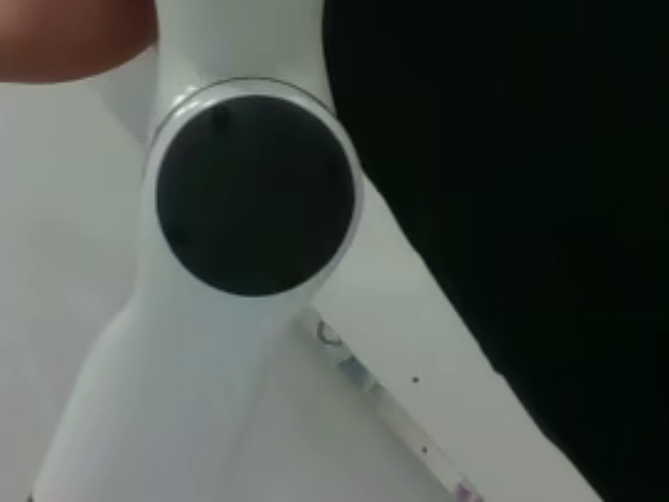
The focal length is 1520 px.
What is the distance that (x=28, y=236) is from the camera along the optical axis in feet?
5.587

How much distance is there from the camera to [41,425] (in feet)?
5.428

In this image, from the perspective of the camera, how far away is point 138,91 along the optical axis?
178.6cm

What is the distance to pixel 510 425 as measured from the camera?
5.712ft

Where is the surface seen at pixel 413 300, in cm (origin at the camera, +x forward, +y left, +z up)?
(172.8, -8.9, -5.7)

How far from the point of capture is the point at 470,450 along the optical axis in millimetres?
1778

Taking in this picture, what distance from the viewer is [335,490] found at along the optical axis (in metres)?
1.744

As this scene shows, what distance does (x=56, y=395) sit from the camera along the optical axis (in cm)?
166.8

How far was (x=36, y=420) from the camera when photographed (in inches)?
65.09

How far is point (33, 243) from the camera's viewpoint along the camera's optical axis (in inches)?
67.00
